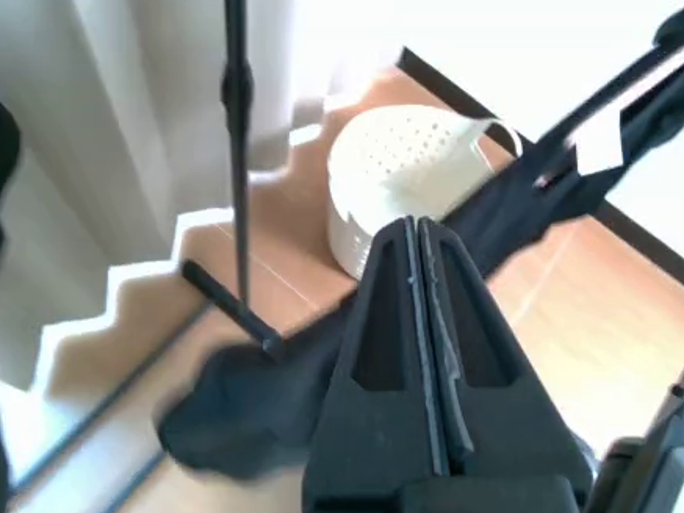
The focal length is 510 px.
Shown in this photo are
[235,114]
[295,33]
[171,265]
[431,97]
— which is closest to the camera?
[235,114]

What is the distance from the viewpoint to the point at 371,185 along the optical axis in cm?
143.2

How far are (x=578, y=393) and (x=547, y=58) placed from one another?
0.948m

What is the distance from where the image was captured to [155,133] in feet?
2.968

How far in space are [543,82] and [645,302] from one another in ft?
2.466

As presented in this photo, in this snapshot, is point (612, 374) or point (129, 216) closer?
point (129, 216)

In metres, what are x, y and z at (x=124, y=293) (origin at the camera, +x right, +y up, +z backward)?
(-0.529, -0.090, -1.267)

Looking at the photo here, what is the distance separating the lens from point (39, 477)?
1.071m

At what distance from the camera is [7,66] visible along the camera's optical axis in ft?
2.084

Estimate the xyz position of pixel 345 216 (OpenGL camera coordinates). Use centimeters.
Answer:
(0.8, 8.7, -111.0)

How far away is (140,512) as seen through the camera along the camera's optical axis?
1.067 metres

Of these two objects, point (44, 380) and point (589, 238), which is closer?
point (44, 380)

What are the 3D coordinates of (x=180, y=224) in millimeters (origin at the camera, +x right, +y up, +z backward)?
(-420, 84, -1351)

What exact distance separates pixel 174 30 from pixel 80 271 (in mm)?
556

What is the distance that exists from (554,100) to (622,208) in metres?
0.408

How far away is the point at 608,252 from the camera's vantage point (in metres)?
1.574

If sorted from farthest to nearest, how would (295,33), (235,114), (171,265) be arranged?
(171,265)
(295,33)
(235,114)

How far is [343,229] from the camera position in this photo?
1183 mm

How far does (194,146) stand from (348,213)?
1.106ft

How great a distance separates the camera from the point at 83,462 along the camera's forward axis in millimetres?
1096

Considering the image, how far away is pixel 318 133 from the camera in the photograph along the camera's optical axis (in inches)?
61.74

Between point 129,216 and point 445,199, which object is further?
point 445,199
